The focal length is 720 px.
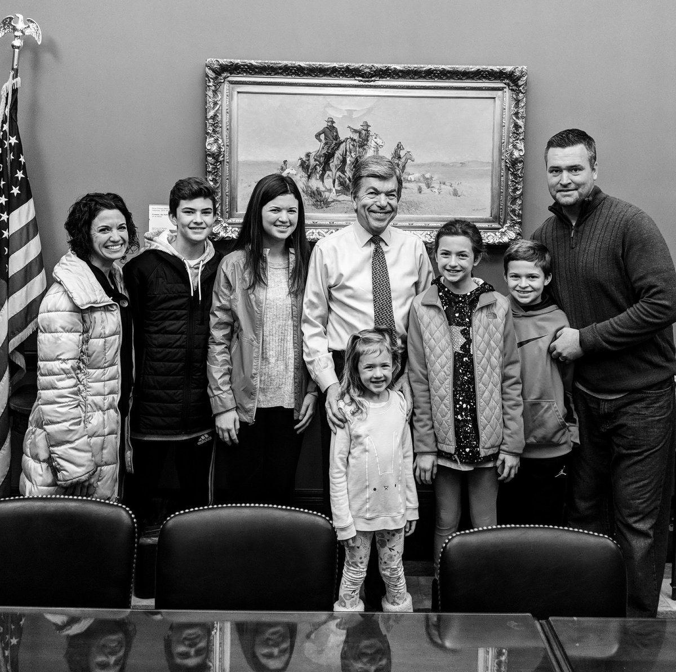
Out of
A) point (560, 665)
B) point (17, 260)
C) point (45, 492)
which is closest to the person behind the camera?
point (560, 665)

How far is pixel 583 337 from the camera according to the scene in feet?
8.50

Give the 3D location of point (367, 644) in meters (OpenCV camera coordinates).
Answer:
(0.05, 0.57, 1.33)

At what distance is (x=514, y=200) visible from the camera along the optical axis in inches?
136

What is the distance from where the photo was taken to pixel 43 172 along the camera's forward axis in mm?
3441

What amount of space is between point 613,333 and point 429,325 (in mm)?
656

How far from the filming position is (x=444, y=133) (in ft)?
11.4

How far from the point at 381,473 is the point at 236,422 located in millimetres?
610

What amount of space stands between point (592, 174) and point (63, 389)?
2.03 metres

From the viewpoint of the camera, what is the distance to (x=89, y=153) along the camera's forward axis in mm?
3441

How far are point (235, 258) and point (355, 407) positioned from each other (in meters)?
0.74

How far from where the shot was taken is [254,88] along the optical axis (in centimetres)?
340

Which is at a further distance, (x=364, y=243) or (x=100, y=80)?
(x=100, y=80)

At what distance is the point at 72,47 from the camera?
3375 mm

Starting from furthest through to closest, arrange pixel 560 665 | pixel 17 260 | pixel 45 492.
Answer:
pixel 17 260, pixel 45 492, pixel 560 665

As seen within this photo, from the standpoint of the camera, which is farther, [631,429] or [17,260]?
[17,260]

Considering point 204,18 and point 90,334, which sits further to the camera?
point 204,18

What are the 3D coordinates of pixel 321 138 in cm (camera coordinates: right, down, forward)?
(-8, -95, 344)

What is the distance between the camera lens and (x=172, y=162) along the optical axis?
11.4 feet

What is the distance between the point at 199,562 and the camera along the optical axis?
1626 mm

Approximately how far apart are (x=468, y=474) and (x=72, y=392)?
1.44 meters

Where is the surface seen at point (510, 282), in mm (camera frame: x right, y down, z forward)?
(655, -203, 2734)

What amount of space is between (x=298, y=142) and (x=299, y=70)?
33cm
